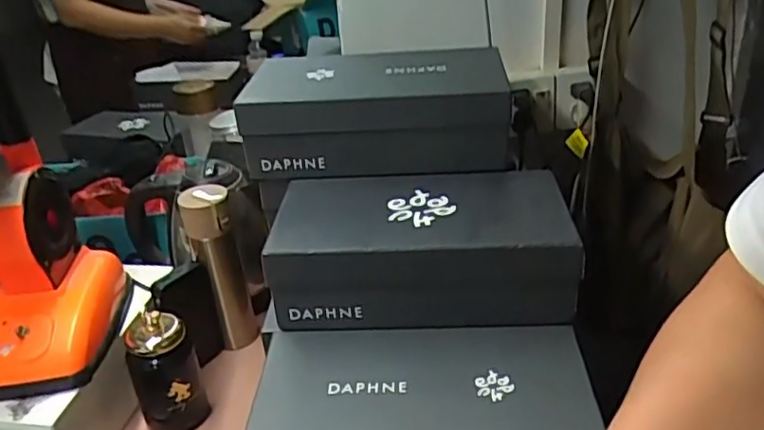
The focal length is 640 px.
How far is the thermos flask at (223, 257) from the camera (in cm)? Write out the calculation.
Endpoints: (197, 185), (237, 350)
Real span ≈ 23.4 cm
Span in pixels = sqrt((237 - 197)^2 + (350 - 185)^2) = 170 px
Distance from the camera = focal length * real span / span in pixels = 640 * 23.4 / 170 = 88.1 cm
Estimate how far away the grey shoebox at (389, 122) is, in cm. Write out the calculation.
Endpoints: (236, 121), (510, 108)
Real span ≈ 32.9 cm
Span in pixels = sqrt((510 - 236)^2 + (121 - 108)^2) = 274 px
Distance from the camera = focal length * real span / span in pixels = 640 * 32.9 / 274 = 76.8 cm
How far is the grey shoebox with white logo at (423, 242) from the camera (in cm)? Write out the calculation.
Endpoints: (262, 254), (581, 246)
Real span ≈ 33.9 cm
Span in pixels = sqrt((581 - 262)^2 + (254 - 246)^2) = 319 px
Distance from the camera = focal length * real span / span in pixels = 640 * 33.9 / 319 = 68.0 cm
